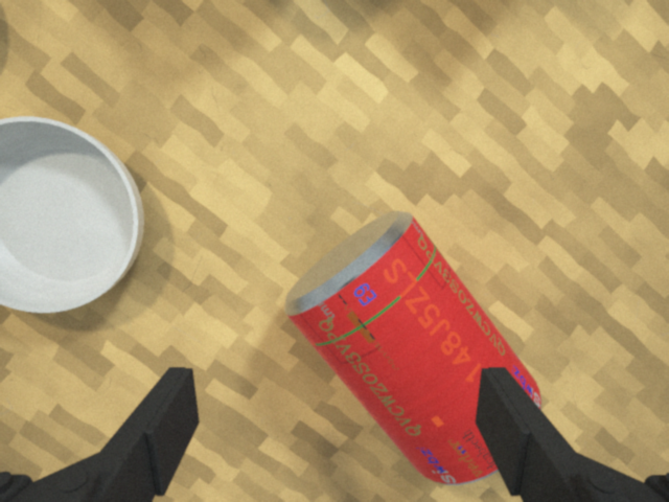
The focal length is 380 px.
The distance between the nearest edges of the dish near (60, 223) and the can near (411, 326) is 7.7cm.
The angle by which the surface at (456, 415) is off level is 6°.
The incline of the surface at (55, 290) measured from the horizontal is 48°.
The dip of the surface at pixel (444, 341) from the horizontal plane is 19°.
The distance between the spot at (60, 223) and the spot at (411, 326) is 18.7cm.
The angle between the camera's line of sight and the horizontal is 82°.
